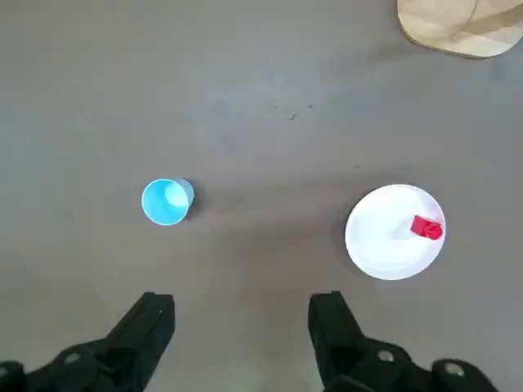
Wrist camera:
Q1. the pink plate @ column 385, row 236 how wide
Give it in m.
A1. 0.181 m.

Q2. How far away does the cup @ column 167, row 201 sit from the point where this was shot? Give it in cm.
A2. 56.5 cm.

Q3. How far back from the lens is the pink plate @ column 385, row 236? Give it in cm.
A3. 58.4 cm.

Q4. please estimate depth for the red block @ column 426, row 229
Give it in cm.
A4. 56.9 cm.

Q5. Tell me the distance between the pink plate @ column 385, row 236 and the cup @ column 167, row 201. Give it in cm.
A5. 40.2 cm.

